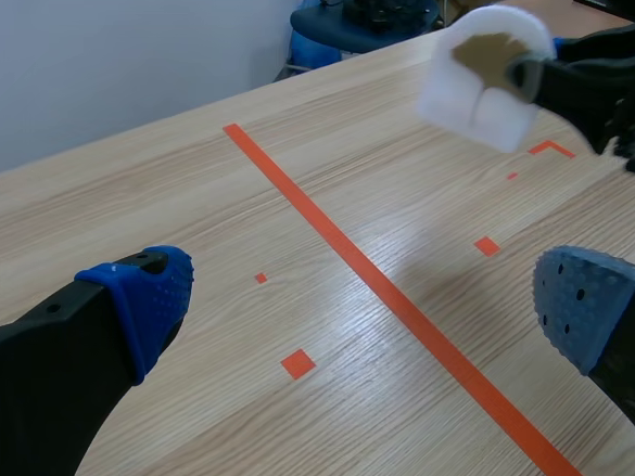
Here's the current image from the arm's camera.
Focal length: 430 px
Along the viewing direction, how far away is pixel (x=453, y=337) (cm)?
~34.0 cm
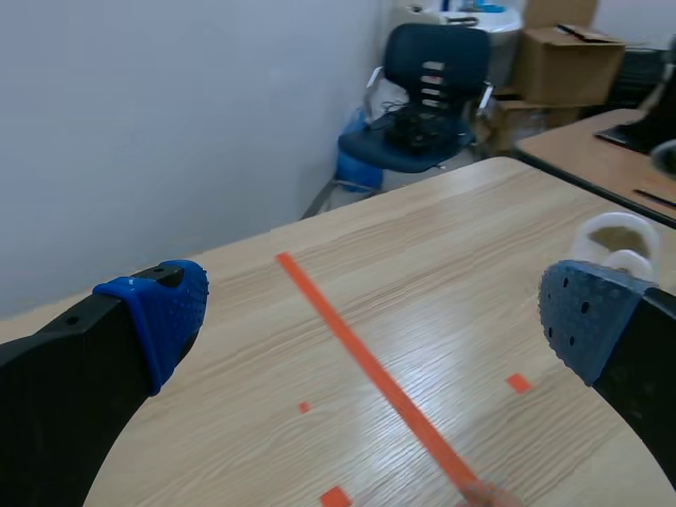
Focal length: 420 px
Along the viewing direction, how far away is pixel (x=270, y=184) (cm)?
~142.3 cm
